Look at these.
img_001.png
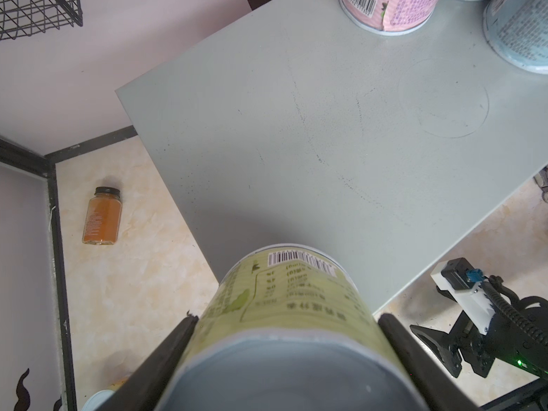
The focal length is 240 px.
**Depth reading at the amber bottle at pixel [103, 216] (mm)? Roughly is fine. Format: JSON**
{"answer_mm": 480}

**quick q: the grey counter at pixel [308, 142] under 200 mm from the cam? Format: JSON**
{"answer": true}

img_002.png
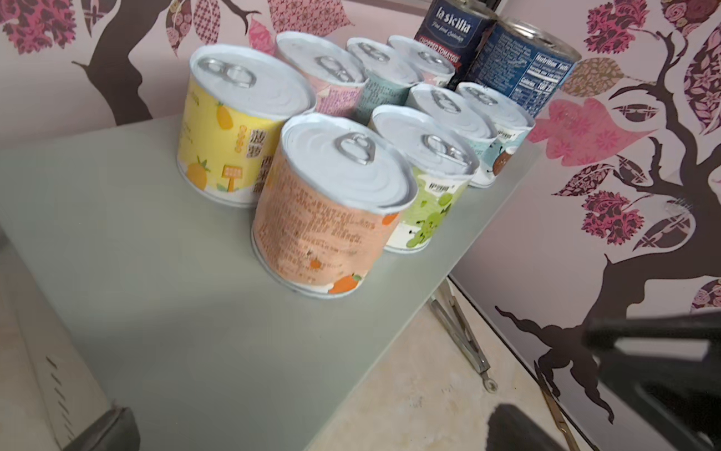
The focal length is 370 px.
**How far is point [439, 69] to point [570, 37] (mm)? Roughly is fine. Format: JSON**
{"answer_mm": 461}

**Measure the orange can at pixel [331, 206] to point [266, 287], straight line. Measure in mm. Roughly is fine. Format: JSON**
{"answer_mm": 59}

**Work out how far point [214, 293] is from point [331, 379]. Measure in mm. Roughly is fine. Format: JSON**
{"answer_mm": 67}

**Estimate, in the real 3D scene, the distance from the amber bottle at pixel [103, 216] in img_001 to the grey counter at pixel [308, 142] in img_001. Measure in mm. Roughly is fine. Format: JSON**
{"answer_mm": 490}

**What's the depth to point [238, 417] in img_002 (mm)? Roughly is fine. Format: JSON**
{"answer_mm": 142}

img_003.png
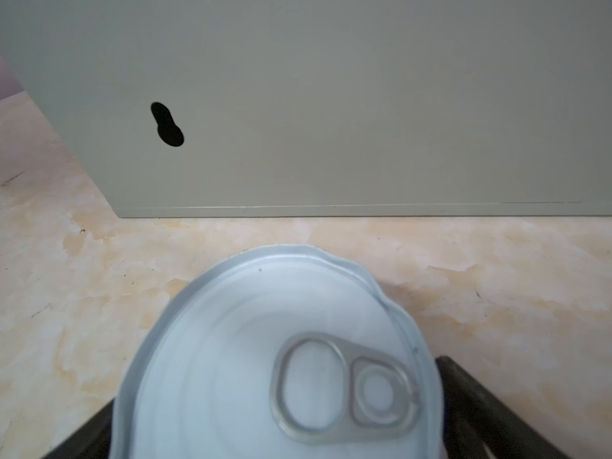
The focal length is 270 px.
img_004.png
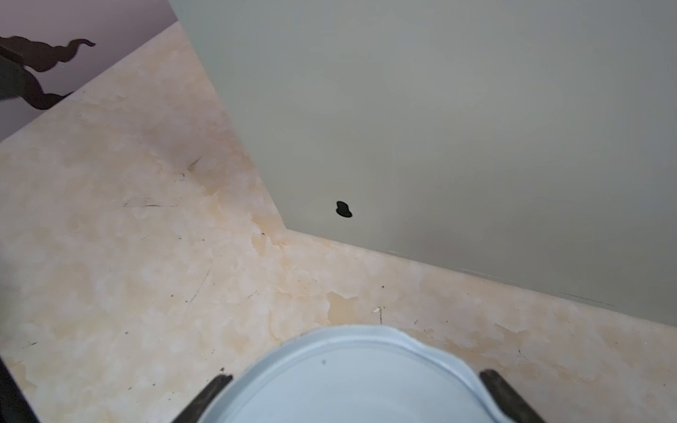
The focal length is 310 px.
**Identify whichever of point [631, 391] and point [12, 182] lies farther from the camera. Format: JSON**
{"answer": "point [12, 182]"}

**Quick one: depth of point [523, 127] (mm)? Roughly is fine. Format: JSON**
{"answer_mm": 156}

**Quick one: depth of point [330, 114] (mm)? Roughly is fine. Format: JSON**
{"answer_mm": 201}

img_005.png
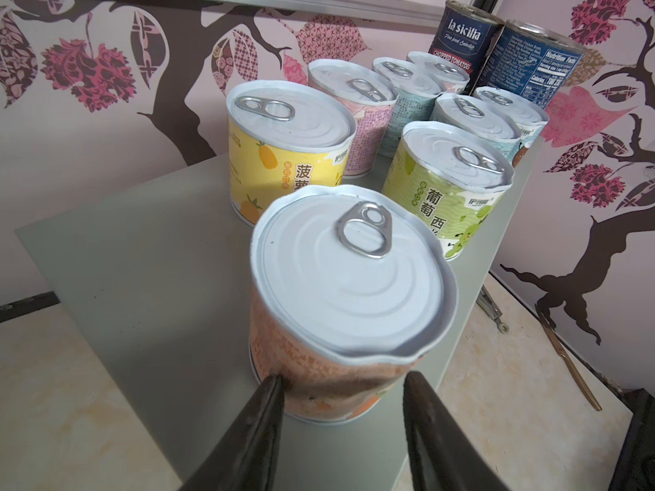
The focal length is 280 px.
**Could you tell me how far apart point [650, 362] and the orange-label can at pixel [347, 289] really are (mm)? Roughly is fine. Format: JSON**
{"answer_mm": 843}

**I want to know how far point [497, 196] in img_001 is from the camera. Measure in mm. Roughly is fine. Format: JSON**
{"answer_mm": 136}

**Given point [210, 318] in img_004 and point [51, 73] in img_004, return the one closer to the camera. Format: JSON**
{"answer": "point [210, 318] in img_004"}

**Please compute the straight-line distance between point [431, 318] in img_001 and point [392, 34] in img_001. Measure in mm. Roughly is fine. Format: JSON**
{"answer_mm": 466}

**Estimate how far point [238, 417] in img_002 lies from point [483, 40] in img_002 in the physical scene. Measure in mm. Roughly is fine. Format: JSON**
{"answer_mm": 405}

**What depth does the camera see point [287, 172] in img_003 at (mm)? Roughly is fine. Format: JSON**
{"answer_mm": 164}

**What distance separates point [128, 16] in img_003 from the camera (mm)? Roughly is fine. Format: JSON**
{"answer_mm": 113}

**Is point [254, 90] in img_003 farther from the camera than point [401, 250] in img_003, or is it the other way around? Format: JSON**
{"answer": "point [401, 250] in img_003"}

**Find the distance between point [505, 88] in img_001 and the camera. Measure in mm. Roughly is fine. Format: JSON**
{"answer_mm": 152}

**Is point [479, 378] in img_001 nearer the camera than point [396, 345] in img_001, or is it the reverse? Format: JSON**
{"answer": "point [396, 345] in img_001"}

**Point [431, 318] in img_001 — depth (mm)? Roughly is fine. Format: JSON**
{"answer_mm": 436}

